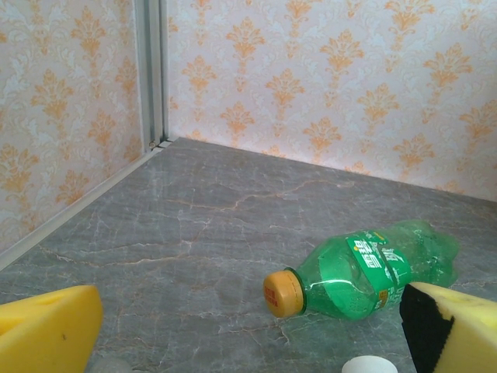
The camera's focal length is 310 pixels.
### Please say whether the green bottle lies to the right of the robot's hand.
yep

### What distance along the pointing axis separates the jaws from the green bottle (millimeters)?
94

